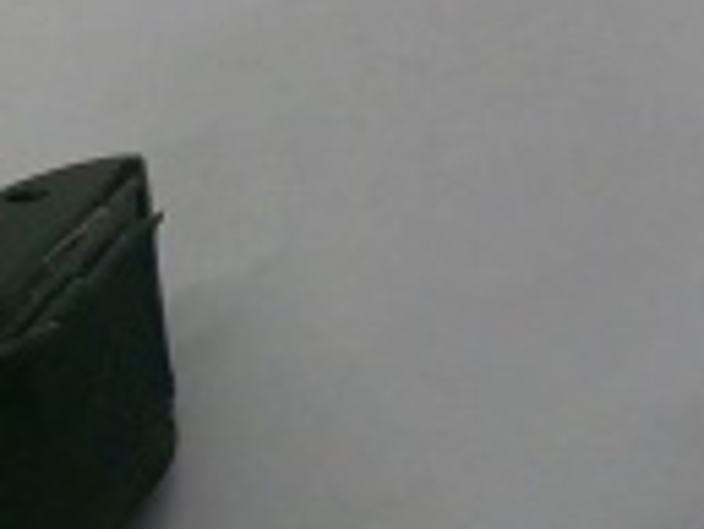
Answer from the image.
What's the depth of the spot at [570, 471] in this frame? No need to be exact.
about 10 cm
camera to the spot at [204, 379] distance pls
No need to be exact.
about 11 cm
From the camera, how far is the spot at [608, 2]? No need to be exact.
about 12 cm
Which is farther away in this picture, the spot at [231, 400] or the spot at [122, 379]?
the spot at [231, 400]
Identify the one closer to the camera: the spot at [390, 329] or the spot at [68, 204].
the spot at [68, 204]
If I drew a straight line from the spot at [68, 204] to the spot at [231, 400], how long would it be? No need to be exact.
about 3 cm
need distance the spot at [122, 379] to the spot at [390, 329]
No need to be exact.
about 3 cm
